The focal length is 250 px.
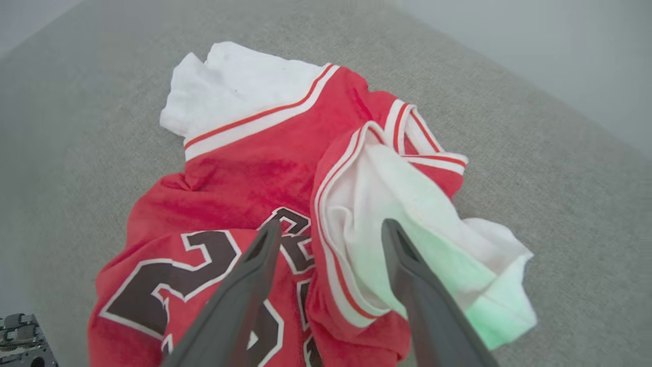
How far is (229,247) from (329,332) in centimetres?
7.1

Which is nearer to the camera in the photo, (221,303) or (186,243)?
(221,303)

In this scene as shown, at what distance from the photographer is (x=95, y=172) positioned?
0.730 ft

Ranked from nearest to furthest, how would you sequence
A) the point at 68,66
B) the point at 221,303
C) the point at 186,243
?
the point at 221,303 < the point at 186,243 < the point at 68,66

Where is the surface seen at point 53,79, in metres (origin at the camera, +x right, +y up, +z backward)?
(-0.307, 0.117, -0.269)

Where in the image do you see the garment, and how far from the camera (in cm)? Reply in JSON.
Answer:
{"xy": [254, 167], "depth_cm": 18.9}

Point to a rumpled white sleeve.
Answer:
[408,204]

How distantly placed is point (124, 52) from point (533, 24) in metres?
0.499

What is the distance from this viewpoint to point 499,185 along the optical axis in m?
0.195

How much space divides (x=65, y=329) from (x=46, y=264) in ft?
0.197

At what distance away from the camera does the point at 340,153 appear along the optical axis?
13.3 cm

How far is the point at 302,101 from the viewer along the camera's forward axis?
0.210 meters

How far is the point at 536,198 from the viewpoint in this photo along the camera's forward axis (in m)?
0.191

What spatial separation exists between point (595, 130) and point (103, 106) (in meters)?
0.478

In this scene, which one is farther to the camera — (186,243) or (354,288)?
(186,243)

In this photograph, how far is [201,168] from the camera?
7.44 inches

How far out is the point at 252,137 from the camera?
191 millimetres

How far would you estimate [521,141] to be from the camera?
0.214m

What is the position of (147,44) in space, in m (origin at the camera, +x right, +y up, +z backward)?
(-0.197, 0.154, -0.274)
